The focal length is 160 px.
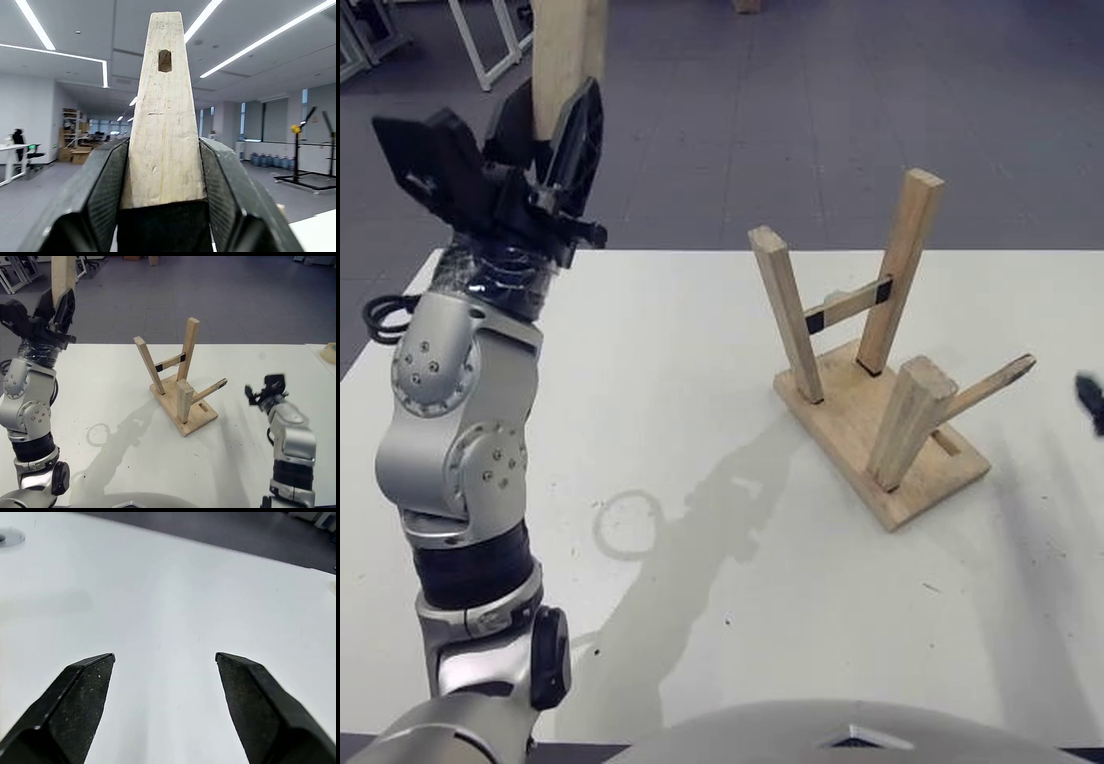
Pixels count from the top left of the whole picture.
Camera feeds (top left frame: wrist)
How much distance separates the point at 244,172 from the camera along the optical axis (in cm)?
6.1

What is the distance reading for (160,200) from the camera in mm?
73

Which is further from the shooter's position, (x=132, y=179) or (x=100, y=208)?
(x=132, y=179)

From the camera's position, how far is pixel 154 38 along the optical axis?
132 millimetres

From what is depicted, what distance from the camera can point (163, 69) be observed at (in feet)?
0.402

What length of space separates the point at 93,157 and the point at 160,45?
10.4 cm

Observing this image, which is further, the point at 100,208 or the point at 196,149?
the point at 196,149

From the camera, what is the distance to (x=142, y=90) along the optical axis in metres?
0.110

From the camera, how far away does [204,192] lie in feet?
0.247

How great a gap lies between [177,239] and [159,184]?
25 millimetres

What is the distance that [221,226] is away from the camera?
0.200 ft

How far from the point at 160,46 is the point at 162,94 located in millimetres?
48

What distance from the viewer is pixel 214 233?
2.64 inches

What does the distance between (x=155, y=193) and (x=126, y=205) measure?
0.045 ft

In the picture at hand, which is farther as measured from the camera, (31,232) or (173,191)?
(173,191)

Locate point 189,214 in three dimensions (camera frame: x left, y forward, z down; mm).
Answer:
(-10, 72, 37)

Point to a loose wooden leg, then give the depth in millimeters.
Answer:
(165, 105), 103 millimeters

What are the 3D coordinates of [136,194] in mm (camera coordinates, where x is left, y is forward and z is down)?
(15, 74, 28)
